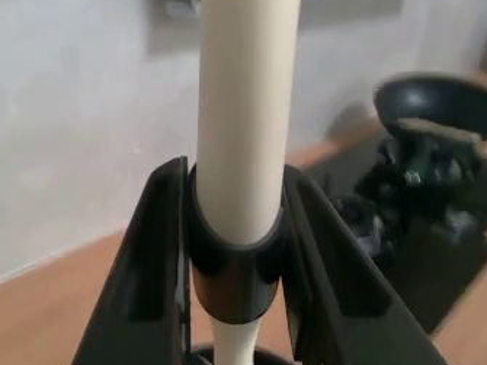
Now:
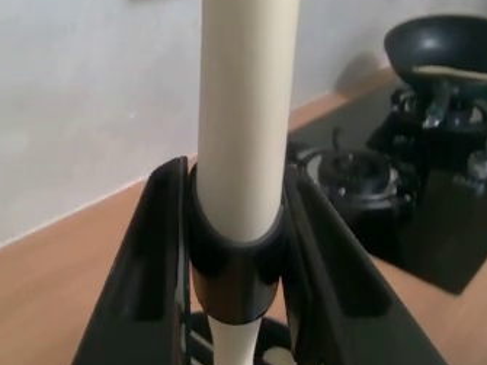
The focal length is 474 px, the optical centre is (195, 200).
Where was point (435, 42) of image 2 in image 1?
[419, 98]
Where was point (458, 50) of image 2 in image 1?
[439, 106]
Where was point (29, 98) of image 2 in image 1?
[54, 138]
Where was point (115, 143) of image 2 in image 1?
[126, 180]
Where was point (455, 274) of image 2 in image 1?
[430, 312]
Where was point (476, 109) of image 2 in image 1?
[454, 162]
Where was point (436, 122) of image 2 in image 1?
[417, 173]
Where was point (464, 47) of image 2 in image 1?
[445, 104]
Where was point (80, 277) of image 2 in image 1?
[92, 303]
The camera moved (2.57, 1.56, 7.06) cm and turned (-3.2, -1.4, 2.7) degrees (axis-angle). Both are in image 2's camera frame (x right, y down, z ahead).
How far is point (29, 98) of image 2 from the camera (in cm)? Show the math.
Match in image 1: (54, 138)
Lens distortion: small
With the camera's turn undone = (54, 138) rotated by (3.2, 1.4, -2.7) degrees = (62, 118)
Parallax in x = 62 − 29 = 33 px
Pixels from centre = 62 − 195 = -133 px
Depth = (focal length × move right − pixels from centre × move ahead) / parallax = (474 × 2.57 − (-133) × 7.06) / 33 = (1218.18 − (-938.98)) / 33 = 2157.16 / 33 = 65.4 cm
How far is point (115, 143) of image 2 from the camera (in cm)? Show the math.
Match in image 1: (126, 180)
Lens distortion: small
With the camera's turn undone = (126, 180) rotated by (3.2, 1.4, -2.7) degrees = (136, 157)
Parallax in x = 136 − 115 = 21 px
Pixels from centre = 136 − 195 = -59 px
Depth = (focal length × move right − pixels from centre × move ahead) / parallax = (474 × 2.57 − (-59) × 7.06) / 21 = (1218.18 − (-416.54)) / 21 = 1634.72 / 21 = 77.8 cm
